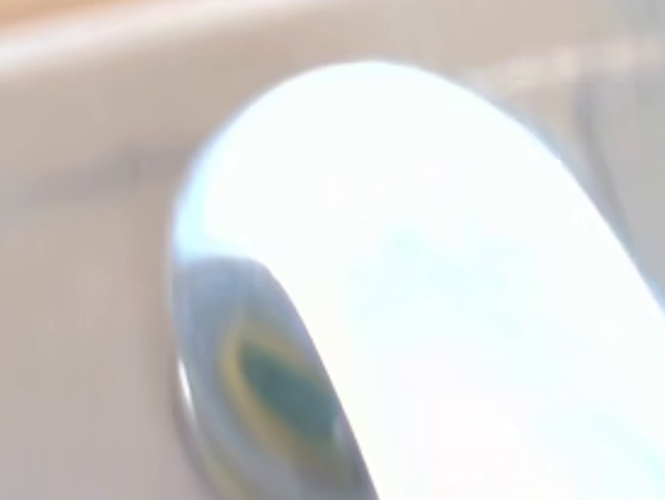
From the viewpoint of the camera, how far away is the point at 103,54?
24.0 cm

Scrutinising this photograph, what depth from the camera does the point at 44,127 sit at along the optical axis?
23.8 cm

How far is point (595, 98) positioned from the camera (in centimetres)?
25.3

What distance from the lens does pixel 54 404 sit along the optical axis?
0.232 meters

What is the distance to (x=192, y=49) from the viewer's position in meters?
0.243

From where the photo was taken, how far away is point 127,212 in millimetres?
238

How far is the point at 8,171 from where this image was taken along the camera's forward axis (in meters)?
0.236

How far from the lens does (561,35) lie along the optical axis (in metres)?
0.253

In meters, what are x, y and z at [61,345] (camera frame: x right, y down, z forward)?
(-0.044, 0.016, 0.234)

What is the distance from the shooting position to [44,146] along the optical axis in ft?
0.780
